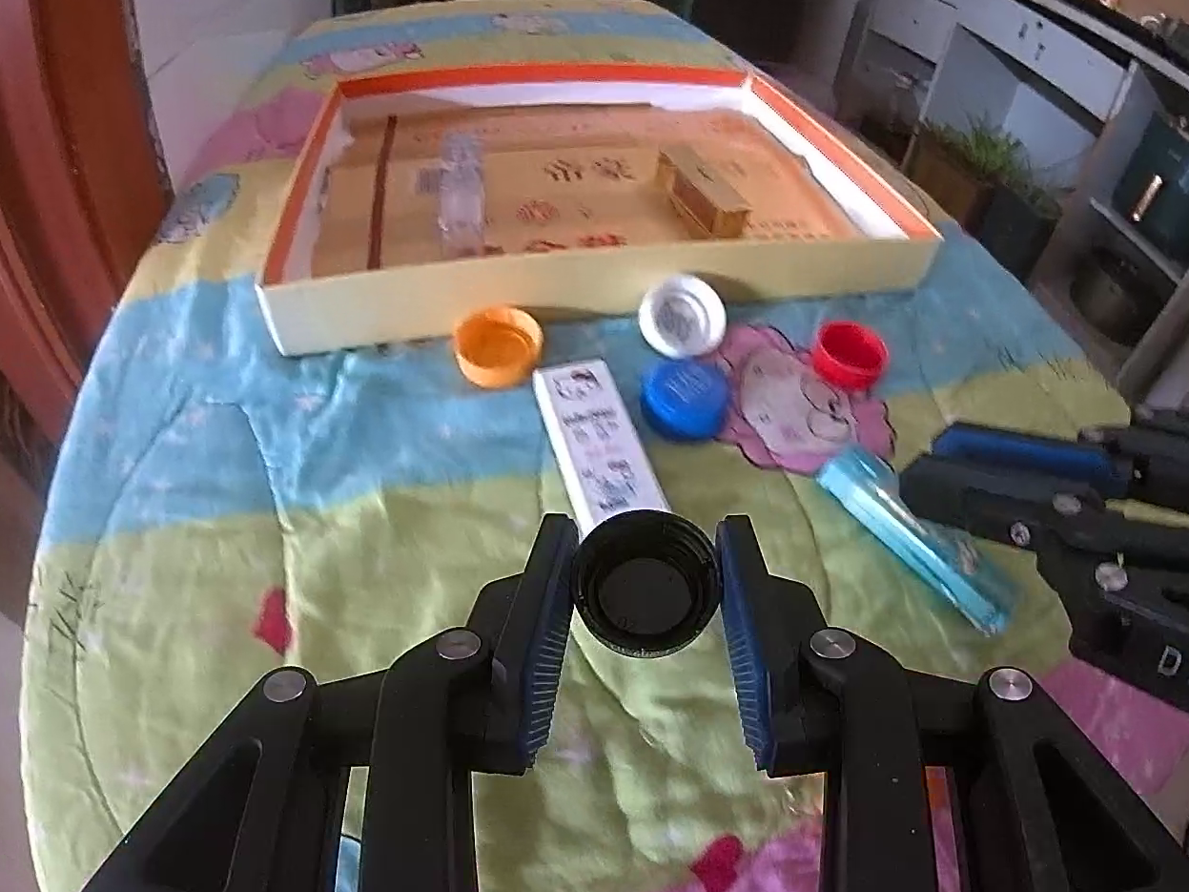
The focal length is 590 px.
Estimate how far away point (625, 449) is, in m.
0.18
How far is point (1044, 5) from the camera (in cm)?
85.6
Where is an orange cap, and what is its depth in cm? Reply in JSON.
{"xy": [500, 342], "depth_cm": 20.9}
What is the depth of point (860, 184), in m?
0.31
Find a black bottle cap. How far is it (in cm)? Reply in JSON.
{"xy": [643, 570], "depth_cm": 12.1}
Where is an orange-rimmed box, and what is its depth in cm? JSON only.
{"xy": [891, 243], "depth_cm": 25.1}
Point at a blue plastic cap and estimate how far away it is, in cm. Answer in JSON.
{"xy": [686, 399], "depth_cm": 19.3}
